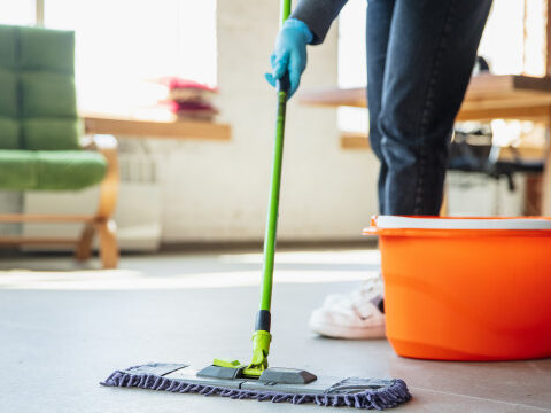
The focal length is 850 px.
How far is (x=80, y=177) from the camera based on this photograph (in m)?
3.37

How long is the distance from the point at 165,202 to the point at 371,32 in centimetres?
307

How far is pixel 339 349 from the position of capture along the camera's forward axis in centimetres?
156

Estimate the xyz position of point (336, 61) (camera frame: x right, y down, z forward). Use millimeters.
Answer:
(383, -906, 5309)

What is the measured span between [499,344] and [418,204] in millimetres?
326

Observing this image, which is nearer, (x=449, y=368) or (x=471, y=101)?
(x=449, y=368)

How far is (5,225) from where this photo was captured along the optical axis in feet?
13.8

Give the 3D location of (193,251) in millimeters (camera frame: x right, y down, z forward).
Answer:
(-456, 252, 4711)

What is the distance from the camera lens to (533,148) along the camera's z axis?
19.8ft

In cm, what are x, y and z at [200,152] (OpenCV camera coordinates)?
(-43, -31, 483)

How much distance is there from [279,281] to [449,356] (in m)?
1.54

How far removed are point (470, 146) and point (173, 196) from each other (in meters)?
1.64

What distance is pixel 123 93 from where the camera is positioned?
4.66 m

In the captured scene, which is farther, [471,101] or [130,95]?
[130,95]

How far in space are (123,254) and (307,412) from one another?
3429 millimetres

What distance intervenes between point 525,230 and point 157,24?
146 inches

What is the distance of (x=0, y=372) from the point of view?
4.22 feet

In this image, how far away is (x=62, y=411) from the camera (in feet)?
3.40

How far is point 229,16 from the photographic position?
4.93 meters

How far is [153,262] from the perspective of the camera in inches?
152

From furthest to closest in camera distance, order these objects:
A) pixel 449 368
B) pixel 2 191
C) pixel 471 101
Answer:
pixel 2 191 → pixel 471 101 → pixel 449 368

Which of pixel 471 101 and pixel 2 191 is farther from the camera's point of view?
pixel 2 191

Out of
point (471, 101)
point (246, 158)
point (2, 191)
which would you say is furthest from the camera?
point (246, 158)
